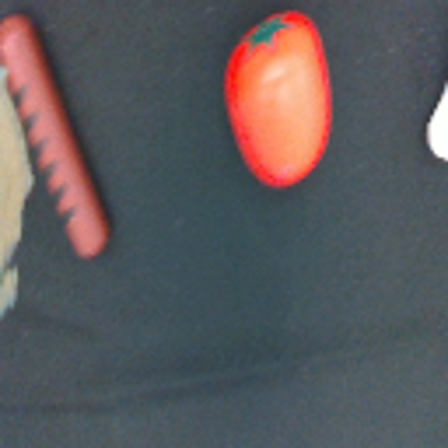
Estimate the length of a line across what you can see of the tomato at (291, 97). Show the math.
True size: about 5.1 cm
Endpoints: (227, 110), (330, 90)
Apparent size = sqrt((330 - 227)^2 + (110 - 90)^2) = 105 px
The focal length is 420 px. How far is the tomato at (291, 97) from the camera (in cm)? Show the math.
Depth = focal length * true size / apparent size = 420 * 5.1 / 105 = 20.4 cm
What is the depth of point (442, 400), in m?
0.33
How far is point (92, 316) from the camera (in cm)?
30.1
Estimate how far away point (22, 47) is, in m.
0.22
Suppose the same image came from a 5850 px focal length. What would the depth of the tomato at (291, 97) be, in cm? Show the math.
Depth = focal length * true size / apparent size = 5850 * 5.1 / 105 = 284.1 cm
